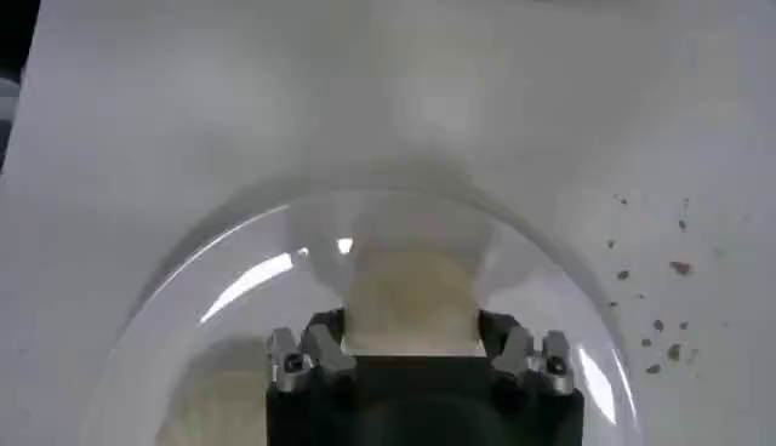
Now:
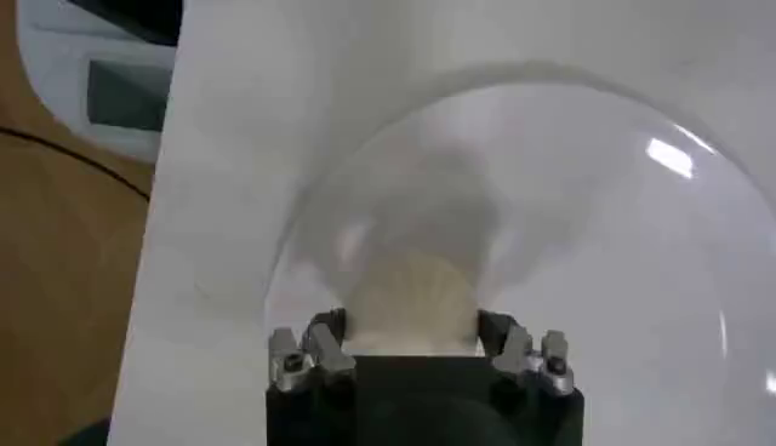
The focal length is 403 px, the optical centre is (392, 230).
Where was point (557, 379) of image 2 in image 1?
on the gripper
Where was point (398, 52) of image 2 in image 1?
[248, 145]
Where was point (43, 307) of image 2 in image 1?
out of view
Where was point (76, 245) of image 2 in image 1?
out of view
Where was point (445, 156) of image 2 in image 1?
[295, 252]
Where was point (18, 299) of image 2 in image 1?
out of view
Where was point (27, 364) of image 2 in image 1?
out of view
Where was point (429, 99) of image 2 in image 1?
[281, 192]
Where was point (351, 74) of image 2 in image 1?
[198, 168]
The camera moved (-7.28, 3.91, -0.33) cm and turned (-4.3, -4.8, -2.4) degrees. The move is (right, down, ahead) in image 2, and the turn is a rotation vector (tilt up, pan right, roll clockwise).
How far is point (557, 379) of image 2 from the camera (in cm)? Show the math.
Match in image 1: it moves with the camera, so can't triangulate
Estimated depth ~ 12.9 cm
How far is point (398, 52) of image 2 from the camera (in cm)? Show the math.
Match in image 1: (248, 145)
Lens distortion: small
Corrected for the turn = (248, 145) rotated by (4.3, 4.8, 2.4) degrees = (287, 110)
Disparity in x = 287 - 398 = -111 px
Pixels from centre = 287 - 392 = -105 px
Depth = (focal length * move right - pixels from centre * move ahead) / disparity = (403 * (-7.28) - (-105) * (-0.33)) / (-111) = (-2933.84 - 34.65) / (-111) = -2968.49 / (-111) = 26.7 cm
